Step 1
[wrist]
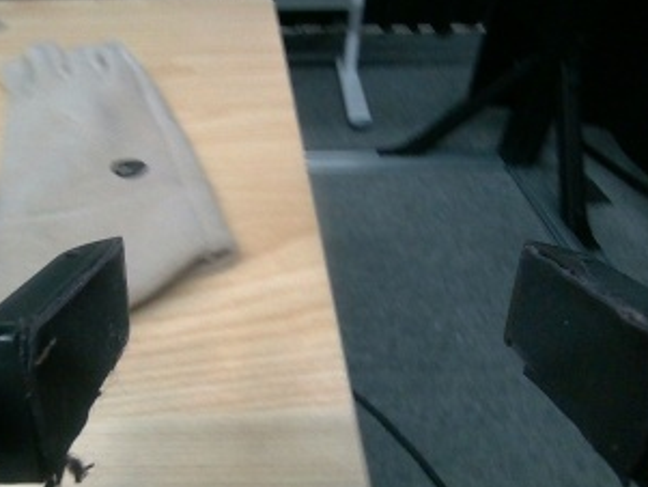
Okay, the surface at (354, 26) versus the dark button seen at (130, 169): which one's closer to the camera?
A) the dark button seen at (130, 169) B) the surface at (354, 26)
A
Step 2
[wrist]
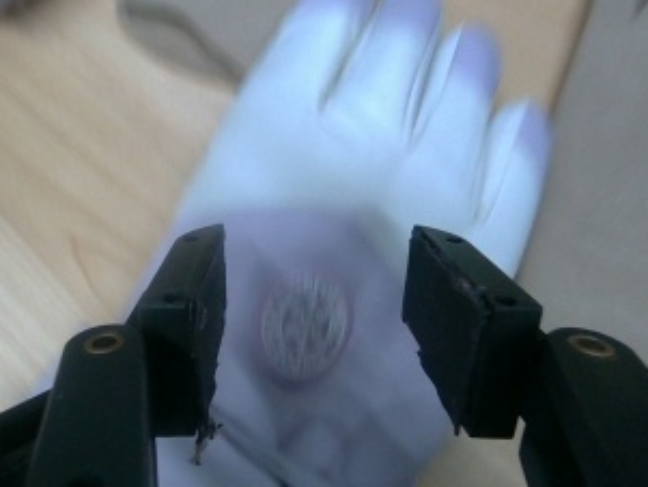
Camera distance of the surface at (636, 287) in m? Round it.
0.2m
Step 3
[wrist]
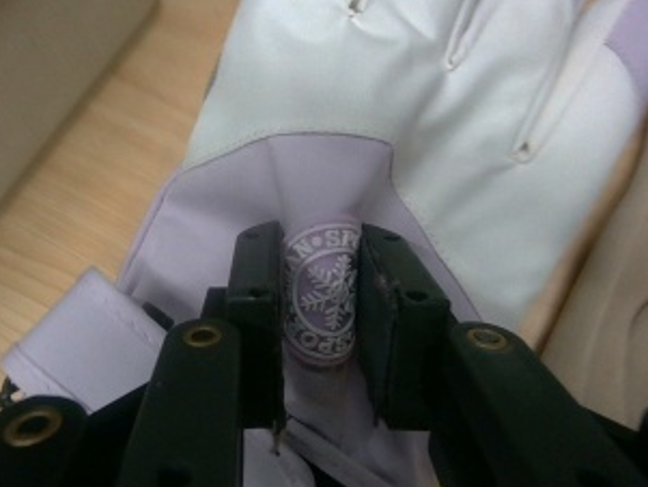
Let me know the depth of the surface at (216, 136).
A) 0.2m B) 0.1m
B
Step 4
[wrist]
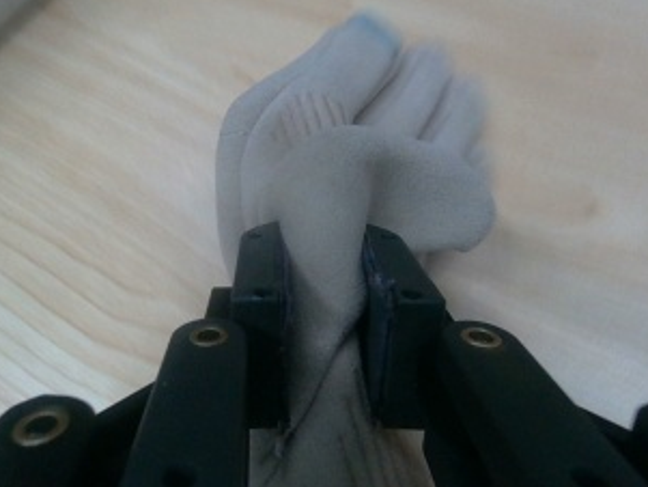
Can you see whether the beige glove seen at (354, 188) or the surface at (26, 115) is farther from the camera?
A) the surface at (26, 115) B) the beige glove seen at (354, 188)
A
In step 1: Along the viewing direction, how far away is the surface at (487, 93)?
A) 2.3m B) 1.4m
B
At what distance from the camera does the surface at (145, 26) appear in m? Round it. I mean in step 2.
0.2m
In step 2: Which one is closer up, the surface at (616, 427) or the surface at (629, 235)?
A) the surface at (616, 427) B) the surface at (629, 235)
A
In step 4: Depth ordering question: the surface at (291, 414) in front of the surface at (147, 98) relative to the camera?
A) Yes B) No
A
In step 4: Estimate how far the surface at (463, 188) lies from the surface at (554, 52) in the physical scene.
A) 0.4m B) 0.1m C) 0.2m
B
